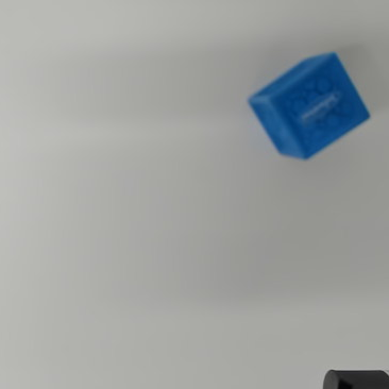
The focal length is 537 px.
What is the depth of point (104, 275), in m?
0.46
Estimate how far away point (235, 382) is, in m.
0.48
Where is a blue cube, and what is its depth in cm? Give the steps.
Position in the image: (311, 104)
Opposite edges: (266, 134), (351, 80)
Apparent size = √((351 − 266)² + (134 − 80)²) = 101 px
Real size ≈ 7.1 cm
Depth = focal length × real size ÷ apparent size = 537 × 7.1 ÷ 101 = 37.7 cm
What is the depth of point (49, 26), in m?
0.41
